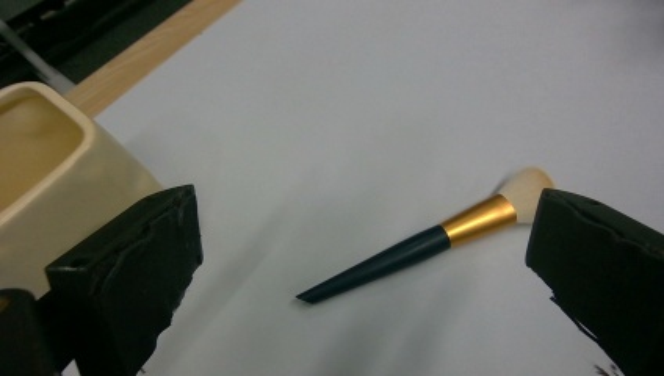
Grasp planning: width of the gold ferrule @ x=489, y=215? 0.018 m
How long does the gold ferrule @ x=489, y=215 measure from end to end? 0.044 m
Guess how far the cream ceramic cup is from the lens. 0.146 m
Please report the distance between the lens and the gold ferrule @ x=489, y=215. 0.211 m
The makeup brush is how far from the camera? 0.210 m
